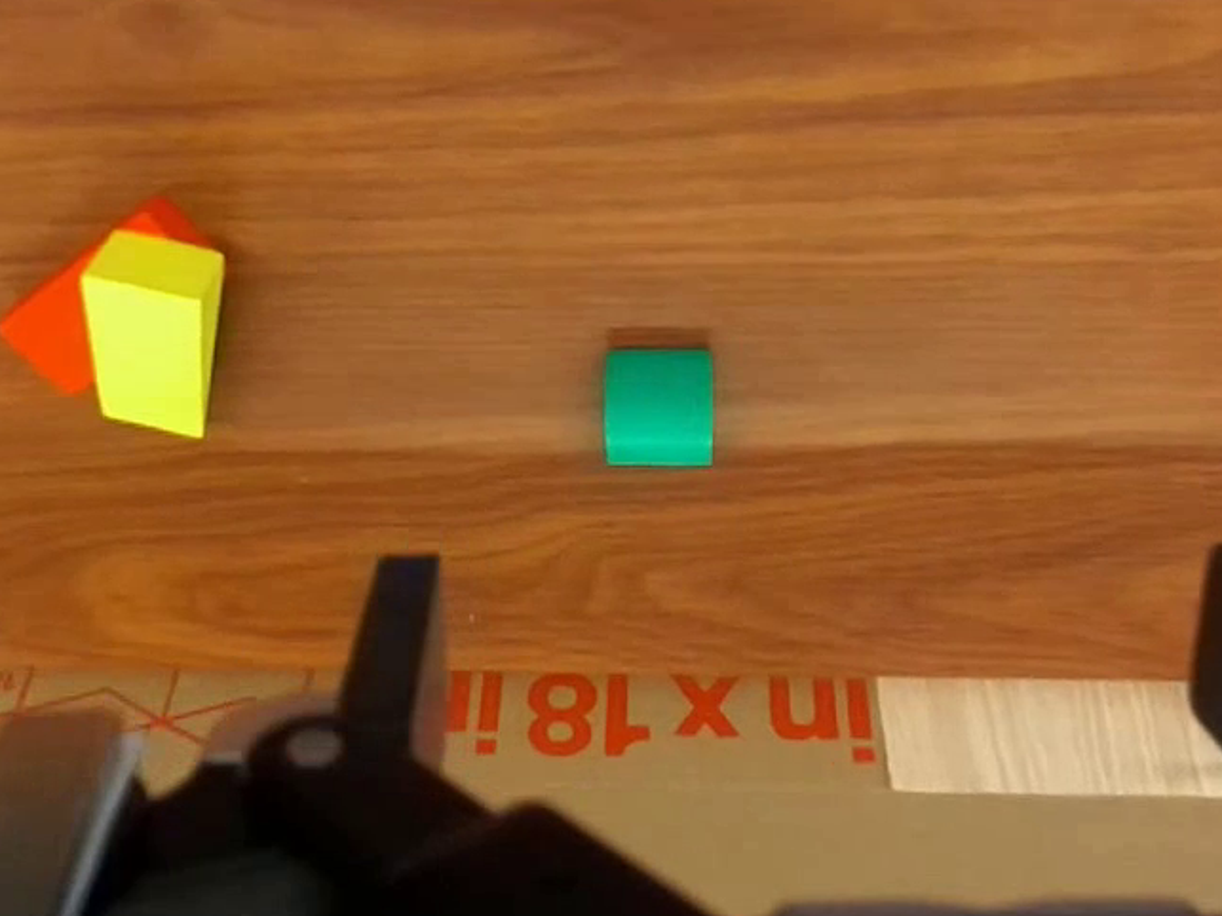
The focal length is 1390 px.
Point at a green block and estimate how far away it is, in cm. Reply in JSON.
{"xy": [662, 420], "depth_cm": 37.5}
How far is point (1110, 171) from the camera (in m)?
0.350
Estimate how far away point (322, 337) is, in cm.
39.7
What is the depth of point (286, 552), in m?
0.444
